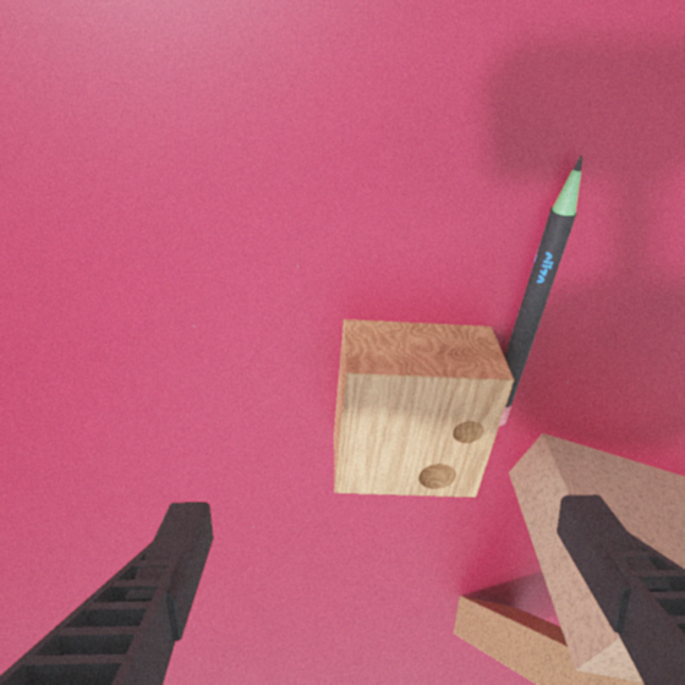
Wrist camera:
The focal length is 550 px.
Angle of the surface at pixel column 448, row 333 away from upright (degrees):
0
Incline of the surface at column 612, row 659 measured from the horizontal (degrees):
0
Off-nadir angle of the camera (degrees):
36
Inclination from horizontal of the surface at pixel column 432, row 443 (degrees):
0
